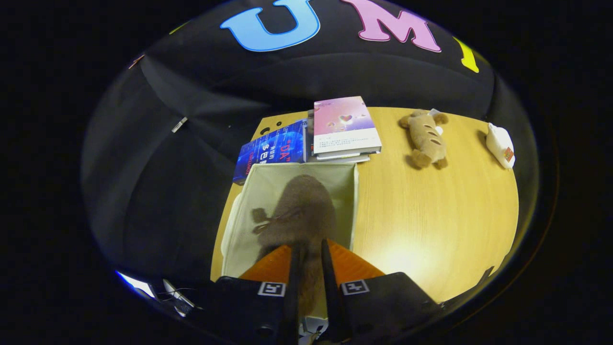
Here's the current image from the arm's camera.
Q1. The open storage box at (249, 215) is how far from the camera?
A1. The image puts the open storage box at (249, 215) at a depth of 27.5 centimeters.

Q2. Tell me the distance from the viewpoint to the wooden table at (431, 215).
A2. The estimated depth of the wooden table at (431, 215) from the camera is 29.0 centimeters.

Q3. Is the spot at pixel (257, 151) nearer the camera than the spot at pixel (378, 157), or is it the reverse?
A3. Between the spot at pixel (257, 151) and the spot at pixel (378, 157), the one closer to the camera is the spot at pixel (378, 157).

Q4. Give me the range from the camera to the spot at pixel (332, 85).
A4. From the lens, the spot at pixel (332, 85) is about 49.2 centimeters away.

Q5. Estimate the distance between the camera and the spot at pixel (207, 113).
A5. The spot at pixel (207, 113) has a depth from the camera of 60.4 centimeters.

Q6. Given the spot at pixel (413, 128) and the spot at pixel (409, 104), return the one closer to the camera.
A6. Comparing the spot at pixel (413, 128) and the spot at pixel (409, 104), the smaller distance from the camera belongs to the spot at pixel (413, 128).

Q7. Are the camera and the spot at pixel (314, 98) separated by more than 100 centimeters?
A7. nope

Q8. Estimate the real-world distance between the wooden table at (431, 215) and the open storage box at (249, 215).
A8. The distance from the wooden table at (431, 215) to the open storage box at (249, 215) is 41.1 centimeters.

